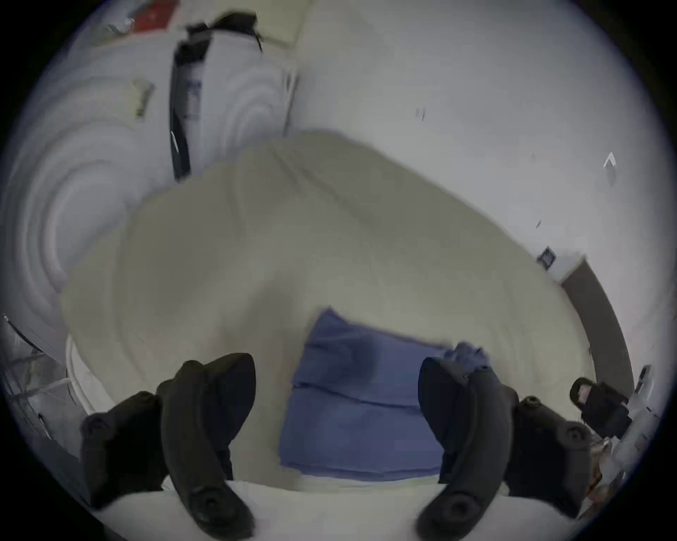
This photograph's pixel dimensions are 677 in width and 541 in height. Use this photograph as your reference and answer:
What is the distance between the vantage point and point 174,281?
0.21 m

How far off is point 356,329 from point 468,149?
1.03 metres

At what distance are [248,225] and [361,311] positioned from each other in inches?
9.11

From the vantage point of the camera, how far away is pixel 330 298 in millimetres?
271

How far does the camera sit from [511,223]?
86.8cm

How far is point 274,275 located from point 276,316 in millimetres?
62

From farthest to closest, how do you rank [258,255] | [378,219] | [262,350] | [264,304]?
1. [378,219]
2. [258,255]
3. [264,304]
4. [262,350]

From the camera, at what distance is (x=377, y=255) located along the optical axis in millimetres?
358

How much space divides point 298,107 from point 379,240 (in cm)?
95.3

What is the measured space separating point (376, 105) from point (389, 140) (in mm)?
189

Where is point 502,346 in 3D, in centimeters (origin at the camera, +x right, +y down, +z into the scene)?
(34.0, 15.7, 30.7)

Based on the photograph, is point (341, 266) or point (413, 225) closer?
point (341, 266)

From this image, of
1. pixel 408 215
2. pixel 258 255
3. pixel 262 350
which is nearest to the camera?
pixel 262 350

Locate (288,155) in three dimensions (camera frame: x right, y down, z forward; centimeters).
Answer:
(-16.1, -36.9, 55.3)

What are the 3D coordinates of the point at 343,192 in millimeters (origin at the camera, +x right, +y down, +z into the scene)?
(12, -198, 479)

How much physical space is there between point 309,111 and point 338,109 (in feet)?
0.51

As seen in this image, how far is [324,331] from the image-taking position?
24.0cm

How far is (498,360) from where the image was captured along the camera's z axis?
11.07 inches

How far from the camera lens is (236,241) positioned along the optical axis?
28.5cm

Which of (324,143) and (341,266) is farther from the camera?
(324,143)

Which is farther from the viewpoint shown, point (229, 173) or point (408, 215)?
point (408, 215)

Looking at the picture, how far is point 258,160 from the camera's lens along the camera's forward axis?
48.6cm

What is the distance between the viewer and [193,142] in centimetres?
42.0
